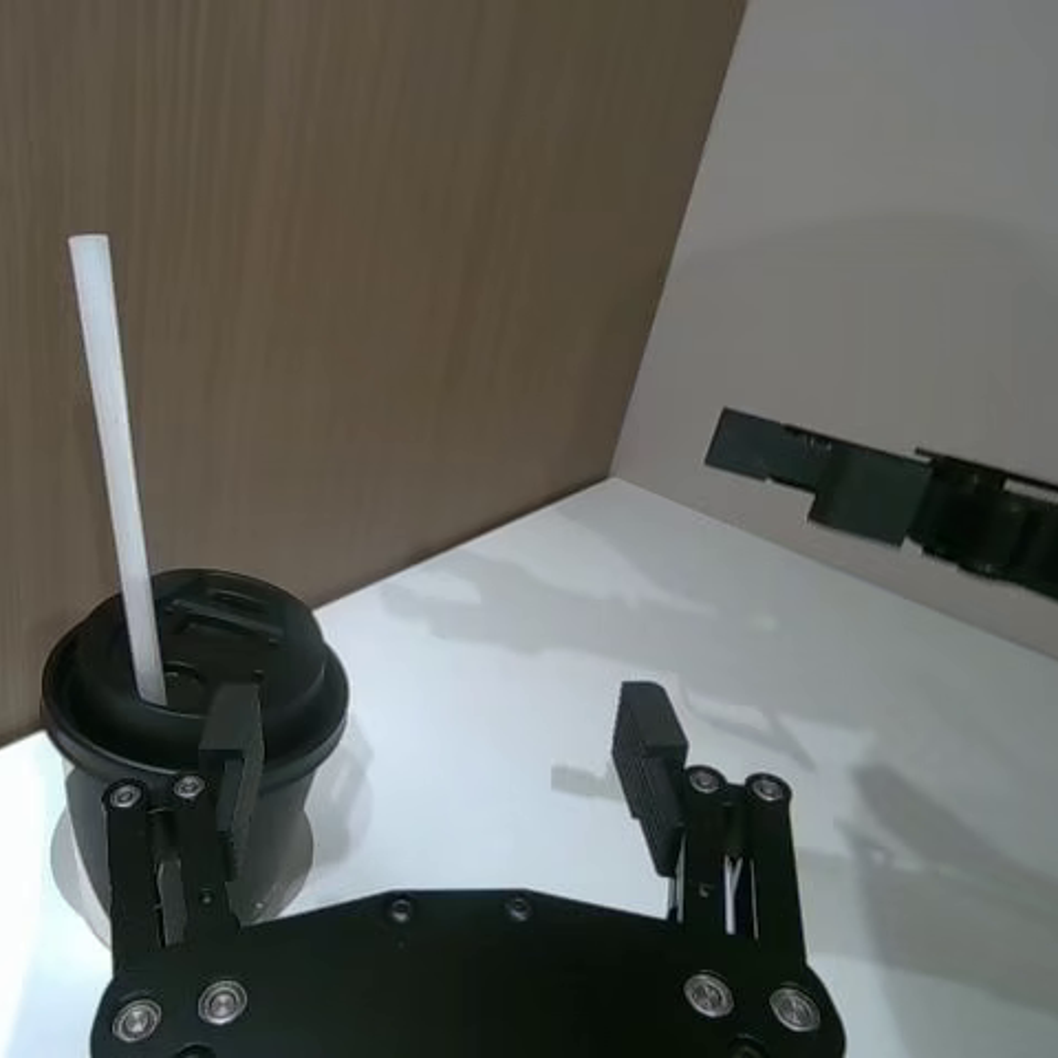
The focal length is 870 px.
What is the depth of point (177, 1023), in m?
0.116
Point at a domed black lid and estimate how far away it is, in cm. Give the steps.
Pixel: (230, 629)
Edge pixels: (45, 666), (345, 684)
Size in pixels = sqrt((345 - 45)^2 + (684 - 666)^2) = 301 px
Real size: about 8.5 cm
Distance from the camera = focal length * real size / size in pixels = 870 * 8.5 / 301 = 24.6 cm
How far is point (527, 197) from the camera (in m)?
0.496
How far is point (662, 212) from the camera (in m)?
0.651
